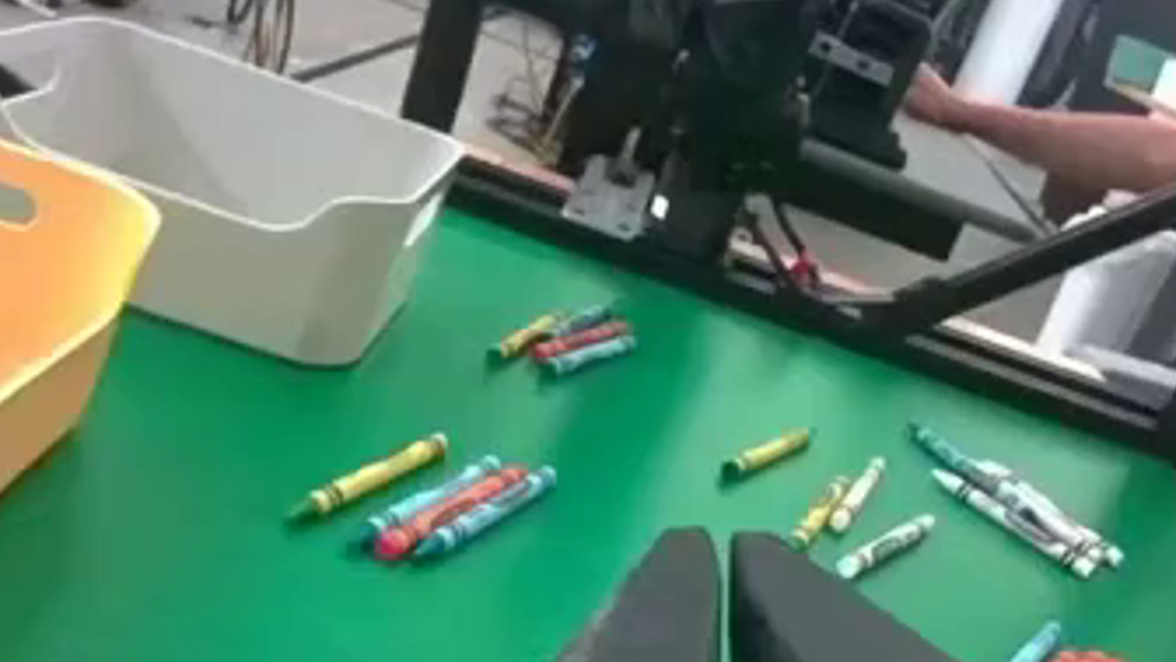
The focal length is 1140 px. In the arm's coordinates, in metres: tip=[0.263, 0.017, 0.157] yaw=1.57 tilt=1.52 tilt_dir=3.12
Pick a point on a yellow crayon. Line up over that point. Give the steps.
Yellow crayon: at (421, 453)
Where the gripper would land: below the picture
Gap right in the picture ≈ -0.040 m
Gap up in the picture ≈ 0.296 m
Picture right, in the arm's axes = (cos(yaw), sin(yaw)) = (cos(1.57), sin(1.57)) = (0.001, 1.000)
Picture up, in the arm's axes = (-sin(yaw), cos(yaw)) = (-1.000, 0.001)
Move = gap right · picture right + gap up · picture up = -0.040 · (0.001, 1.000) + 0.296 · (-1.000, 0.001) = (-0.296, -0.040) m
New position = tip + move = (0.263, 0.017) + (-0.296, -0.040) = (-0.033, -0.023) m
Length of the move = √((-0.296)² + (-0.040)²) = 0.299 m
Lined up before the move (within 0.02 m)? 0.299 ≥ 0.02, so no
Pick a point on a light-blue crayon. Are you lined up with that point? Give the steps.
Light-blue crayon: at (484, 516)
Where the gripper would land: below the picture
Gap right in the picture ≈ -0.011 m
Gap up in the picture ≈ 0.267 m
Picture right, in the arm's axes = (cos(yaw), sin(yaw)) = (cos(1.57), sin(1.57)) = (0.001, 1.000)
Picture up, in the arm's axes = (-sin(yaw), cos(yaw)) = (-1.000, 0.001)
Move = gap right · picture right + gap up · picture up = -0.011 · (0.001, 1.000) + 0.267 · (-1.000, 0.001) = (-0.267, -0.011) m
New position = tip + move = (0.263, 0.017) + (-0.267, -0.011) = (-0.004, 0.006) m
Length of the move = √((-0.267)² + (-0.011)²) = 0.267 m
Lined up (within 0.02 m)? 0.267 ≥ 0.02, so no
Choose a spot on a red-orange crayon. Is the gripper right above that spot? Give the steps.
Red-orange crayon: at (414, 530)
Where the gripper would land: below the picture
Gap right in the picture ≈ -0.034 m
Gap up in the picture ≈ 0.243 m
Picture right, in the arm's axes = (cos(yaw), sin(yaw)) = (cos(1.57), sin(1.57)) = (0.001, 1.000)
Picture up, in the arm's axes = (-sin(yaw), cos(yaw)) = (-1.000, 0.001)
Move = gap right · picture right + gap up · picture up = -0.034 · (0.001, 1.000) + 0.243 · (-1.000, 0.001) = (-0.243, -0.034) m
New position = tip + move = (0.263, 0.017) + (-0.243, -0.034) = (0.020, -0.017) m
Length of the move = √((-0.243)² + (-0.034)²) = 0.245 m
Lined up (within 0.02 m)? 0.245 ≥ 0.02, so no
